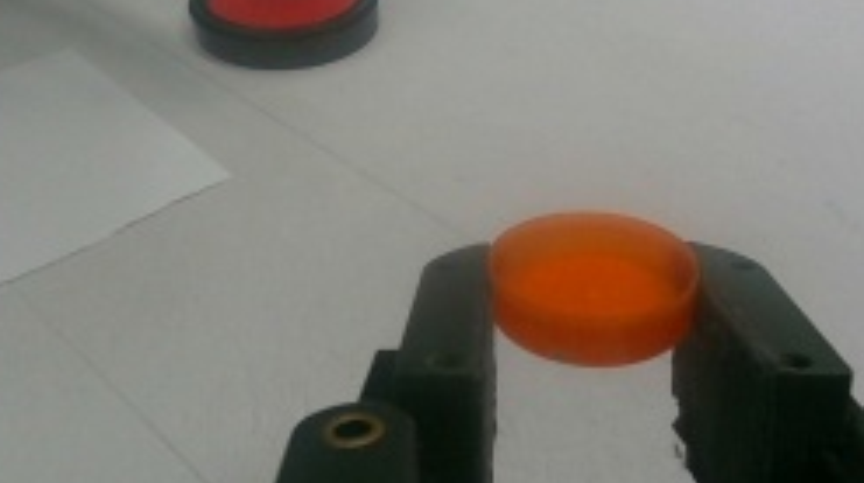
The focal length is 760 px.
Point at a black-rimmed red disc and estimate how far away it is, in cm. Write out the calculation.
Pixel: (281, 5)
Edge pixels: (190, 10), (376, 10)
Size in pixels = 376 - 190 = 186 px
True size ≈ 6.6 cm
Distance = focal length × true size / size in pixels = 760 × 6.6 / 186 = 27.0 cm
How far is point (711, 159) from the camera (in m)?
0.245
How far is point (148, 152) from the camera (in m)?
0.232
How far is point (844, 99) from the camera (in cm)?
27.5
